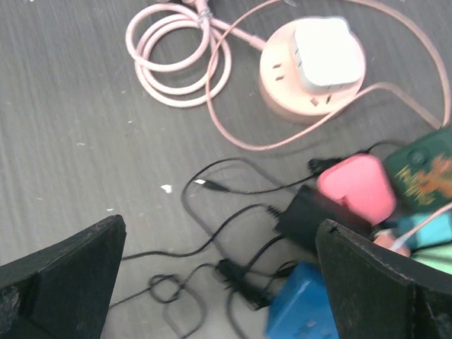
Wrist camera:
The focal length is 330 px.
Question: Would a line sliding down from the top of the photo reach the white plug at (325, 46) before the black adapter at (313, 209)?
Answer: yes

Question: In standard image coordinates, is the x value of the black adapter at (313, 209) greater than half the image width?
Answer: yes

